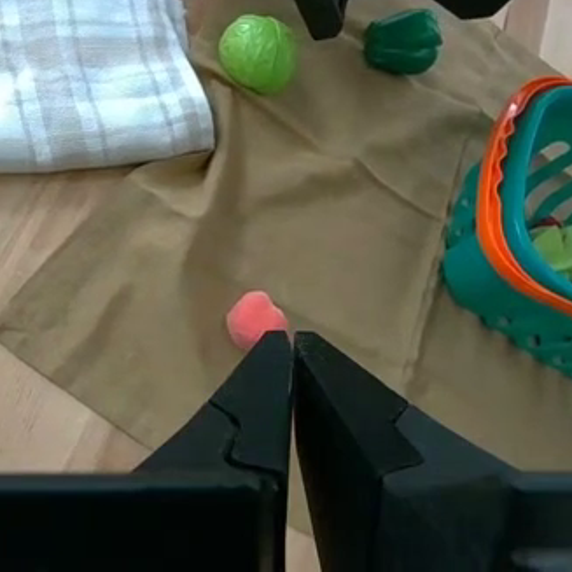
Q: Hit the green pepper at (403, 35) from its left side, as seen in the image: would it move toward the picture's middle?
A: no
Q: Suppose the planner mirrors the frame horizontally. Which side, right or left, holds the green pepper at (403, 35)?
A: left
